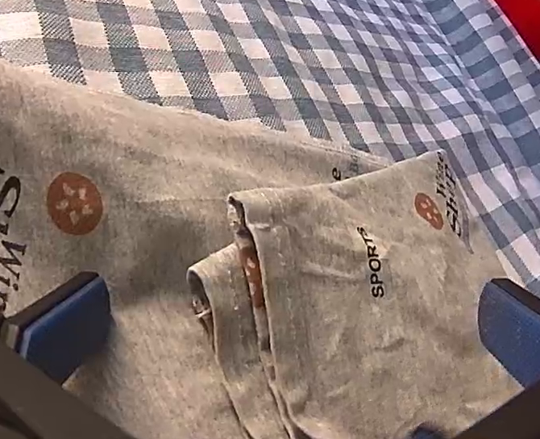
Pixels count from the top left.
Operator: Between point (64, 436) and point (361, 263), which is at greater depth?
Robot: point (361, 263)
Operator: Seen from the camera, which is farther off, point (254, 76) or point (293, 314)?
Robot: point (254, 76)
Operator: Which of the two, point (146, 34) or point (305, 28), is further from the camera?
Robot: point (305, 28)
